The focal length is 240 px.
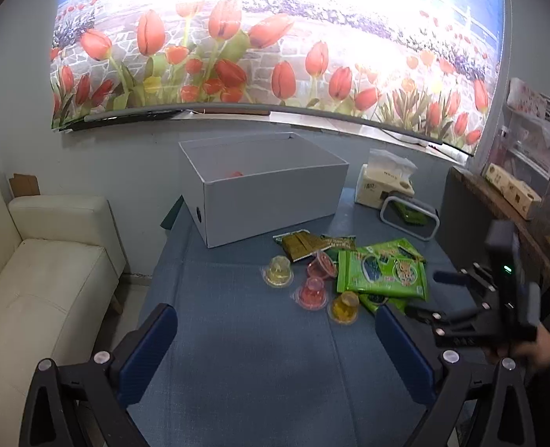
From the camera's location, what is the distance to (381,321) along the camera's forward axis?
0.322 feet

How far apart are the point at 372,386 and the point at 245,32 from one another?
0.712m

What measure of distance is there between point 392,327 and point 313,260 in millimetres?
273

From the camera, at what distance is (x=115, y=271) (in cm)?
79.1

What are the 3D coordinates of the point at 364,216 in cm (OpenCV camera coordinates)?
(20.5, -1.8, 52.5)

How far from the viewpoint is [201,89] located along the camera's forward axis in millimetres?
507

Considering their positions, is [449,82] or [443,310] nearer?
[443,310]

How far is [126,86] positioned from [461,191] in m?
1.205

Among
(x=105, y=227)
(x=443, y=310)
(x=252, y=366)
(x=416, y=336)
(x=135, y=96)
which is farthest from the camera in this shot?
(x=105, y=227)

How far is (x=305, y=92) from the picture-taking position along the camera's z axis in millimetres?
538

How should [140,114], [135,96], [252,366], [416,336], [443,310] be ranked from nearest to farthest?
[416,336]
[252,366]
[443,310]
[135,96]
[140,114]

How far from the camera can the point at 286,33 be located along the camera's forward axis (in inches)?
17.51

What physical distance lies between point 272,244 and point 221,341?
0.195 meters

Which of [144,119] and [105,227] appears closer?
[144,119]

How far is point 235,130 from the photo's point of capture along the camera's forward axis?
2.065 feet

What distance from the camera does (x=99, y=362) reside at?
5.6 centimetres

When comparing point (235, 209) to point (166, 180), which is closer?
point (235, 209)

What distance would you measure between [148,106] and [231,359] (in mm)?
601

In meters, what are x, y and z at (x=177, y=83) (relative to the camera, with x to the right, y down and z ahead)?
(-0.242, -0.350, 0.490)

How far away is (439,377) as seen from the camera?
5.4cm

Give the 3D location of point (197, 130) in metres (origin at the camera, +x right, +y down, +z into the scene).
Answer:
(-0.217, -0.263, 0.619)

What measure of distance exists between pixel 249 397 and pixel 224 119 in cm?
63.0

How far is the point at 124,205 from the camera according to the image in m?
0.734
